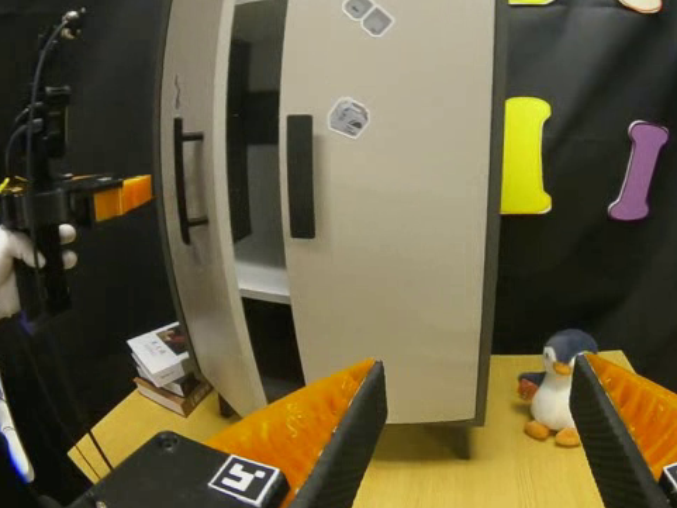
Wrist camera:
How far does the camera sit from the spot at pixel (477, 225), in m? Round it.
0.47 m from the camera.
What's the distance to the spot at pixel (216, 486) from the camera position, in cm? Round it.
The camera is 8 cm from the spot at pixel (216, 486).
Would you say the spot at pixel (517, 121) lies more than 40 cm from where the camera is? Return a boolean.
true
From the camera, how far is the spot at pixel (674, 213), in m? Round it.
Estimated at 0.85 m.
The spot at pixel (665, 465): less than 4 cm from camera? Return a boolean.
false
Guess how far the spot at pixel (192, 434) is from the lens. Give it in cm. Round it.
Depth: 74 cm.
